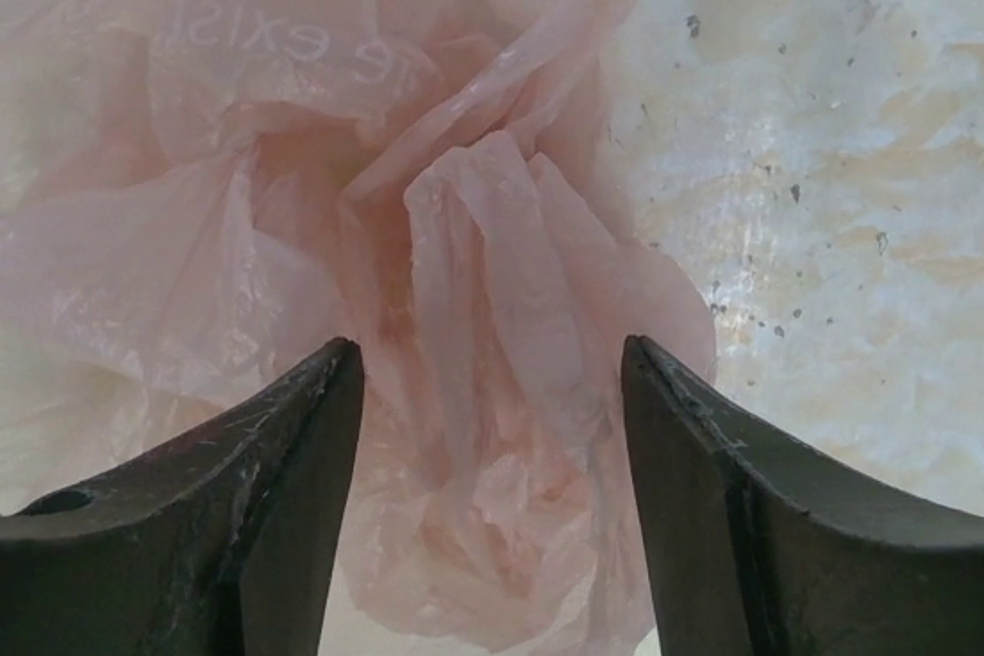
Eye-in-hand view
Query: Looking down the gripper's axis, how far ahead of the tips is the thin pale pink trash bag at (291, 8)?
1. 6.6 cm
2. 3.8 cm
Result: 1
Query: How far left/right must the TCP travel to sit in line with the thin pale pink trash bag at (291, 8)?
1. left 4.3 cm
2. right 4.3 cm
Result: 1
